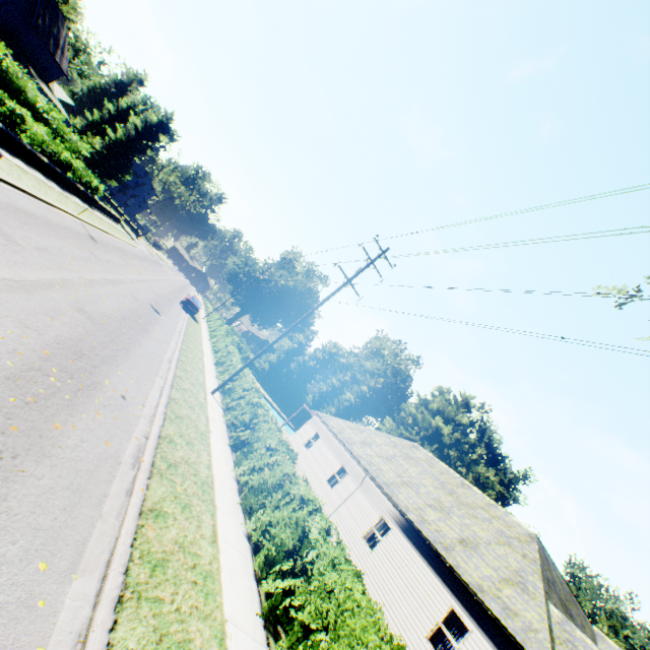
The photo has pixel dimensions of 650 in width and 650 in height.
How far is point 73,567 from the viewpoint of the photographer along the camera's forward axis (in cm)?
367

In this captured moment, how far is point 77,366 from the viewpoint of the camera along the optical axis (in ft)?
22.7

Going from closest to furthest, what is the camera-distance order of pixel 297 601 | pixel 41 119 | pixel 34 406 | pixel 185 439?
1. pixel 34 406
2. pixel 297 601
3. pixel 185 439
4. pixel 41 119

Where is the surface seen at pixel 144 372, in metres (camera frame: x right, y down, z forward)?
(-5.65, 1.48, 10.18)

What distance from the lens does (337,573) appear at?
6.39 m

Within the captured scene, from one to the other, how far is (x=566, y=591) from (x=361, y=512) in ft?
38.0

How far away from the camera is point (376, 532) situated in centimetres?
1630

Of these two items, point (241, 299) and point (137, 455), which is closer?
point (137, 455)

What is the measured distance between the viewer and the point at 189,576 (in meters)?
5.00

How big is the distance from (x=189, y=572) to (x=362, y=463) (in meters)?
16.4

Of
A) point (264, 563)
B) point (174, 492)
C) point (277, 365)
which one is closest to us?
point (174, 492)

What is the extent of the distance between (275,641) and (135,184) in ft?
264

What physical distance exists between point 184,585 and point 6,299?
626cm

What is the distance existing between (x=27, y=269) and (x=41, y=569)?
776 centimetres

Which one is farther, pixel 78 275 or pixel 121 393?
pixel 78 275

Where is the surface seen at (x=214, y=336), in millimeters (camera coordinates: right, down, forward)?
(-10802, 1145, 31859)

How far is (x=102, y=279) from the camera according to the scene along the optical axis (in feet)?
45.2

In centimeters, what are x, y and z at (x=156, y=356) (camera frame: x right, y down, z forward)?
(-649, 124, 1255)

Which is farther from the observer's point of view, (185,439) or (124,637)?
(185,439)

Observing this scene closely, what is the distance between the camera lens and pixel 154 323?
16562 millimetres

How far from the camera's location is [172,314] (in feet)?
78.6

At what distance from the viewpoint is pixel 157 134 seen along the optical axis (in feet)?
159

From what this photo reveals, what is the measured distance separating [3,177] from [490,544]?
81.8 ft
